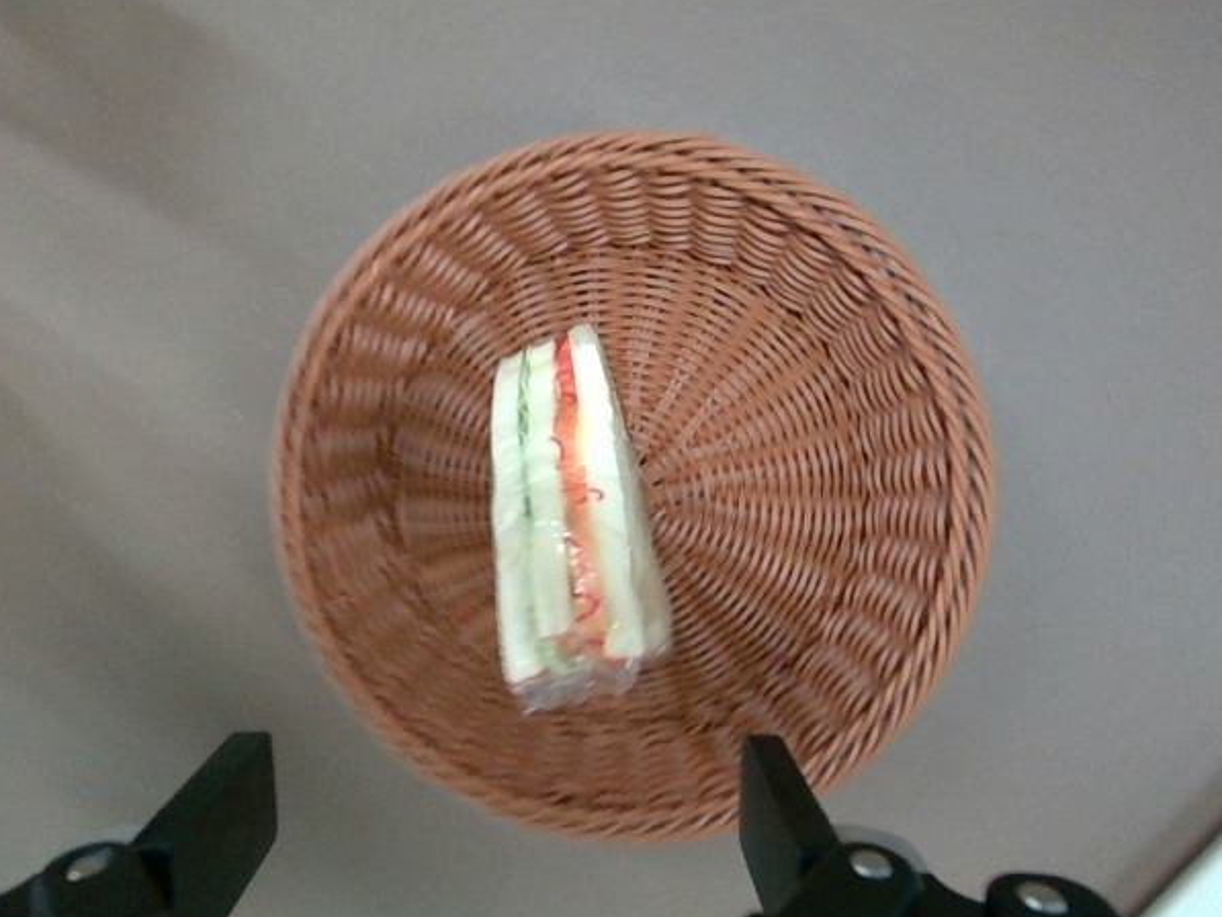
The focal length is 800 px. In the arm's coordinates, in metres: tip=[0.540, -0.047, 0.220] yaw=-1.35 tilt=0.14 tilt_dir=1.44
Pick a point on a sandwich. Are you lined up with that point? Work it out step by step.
Sandwich: pixel (572, 522)
Where the gripper would land: (573, 613)
Offset right in the image ~ -0.003 m
Offset up in the image ~ 0.026 m
Image right, in the arm's axes = (cos(yaw), sin(yaw)) = (cos(-1.35), sin(-1.35)) = (0.219, -0.976)
Image up, in the arm's axes = (-sin(yaw), cos(yaw)) = (0.976, 0.219)
Move = offset right * image right + offset up * image up = -0.003 * (0.219, -0.976) + 0.026 * (0.976, 0.219) = (0.025, 0.009) m
Target = tip + move = (0.540, -0.047) + (0.025, 0.009) = (0.565, -0.038) m
Length of the move = sqrt(0.025**2 + 0.009**2) = 0.027 m
Lined up (within 0.02 m)? 0.027 >= 0.02, so no
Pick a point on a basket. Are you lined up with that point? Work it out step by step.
Basket: pixel (877, 361)
Where the gripper would land: (573, 613)
Offset right in the image ~ 0.114 m
Offset up in the image ~ 0.084 m
Image right, in the arm's axes = (cos(yaw), sin(yaw)) = (cos(-1.35), sin(-1.35)) = (0.219, -0.976)
Image up, in the arm's axes = (-sin(yaw), cos(yaw)) = (0.976, 0.219)
Move = offset right * image right + offset up * image up = 0.114 * (0.219, -0.976) + 0.084 * (0.976, 0.219) = (0.107, -0.093) m
Target = tip + move = (0.540, -0.047) + (0.107, -0.093) = (0.647, -0.140) m
Length of the move = sqrt(0.107**2 + (-0.093)**2) = 0.142 m
Lined up (within 0.02 m)? 0.142 >= 0.02, so no
